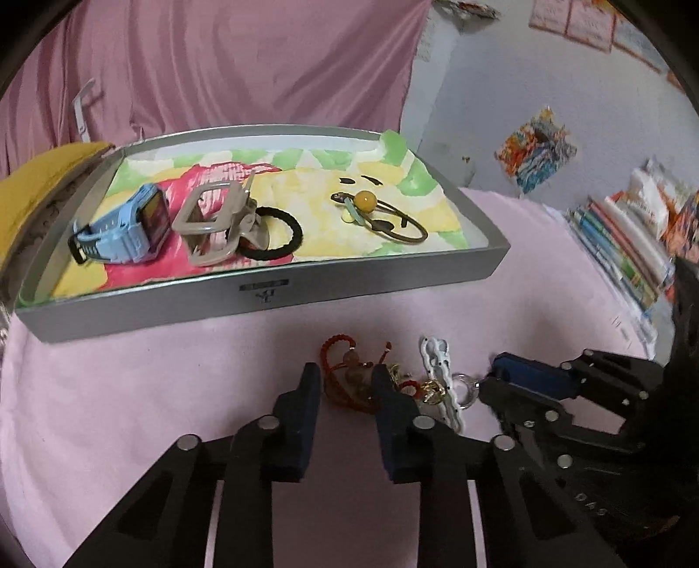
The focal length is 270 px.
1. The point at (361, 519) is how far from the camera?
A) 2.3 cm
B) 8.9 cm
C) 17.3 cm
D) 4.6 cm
B
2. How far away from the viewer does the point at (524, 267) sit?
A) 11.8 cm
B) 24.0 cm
B
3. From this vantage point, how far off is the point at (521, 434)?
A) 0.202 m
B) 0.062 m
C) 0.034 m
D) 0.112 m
D
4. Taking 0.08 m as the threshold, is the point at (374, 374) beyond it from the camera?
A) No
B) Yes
B
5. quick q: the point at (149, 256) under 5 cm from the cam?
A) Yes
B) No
B
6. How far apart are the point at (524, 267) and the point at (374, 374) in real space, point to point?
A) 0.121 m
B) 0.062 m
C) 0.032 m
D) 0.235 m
D
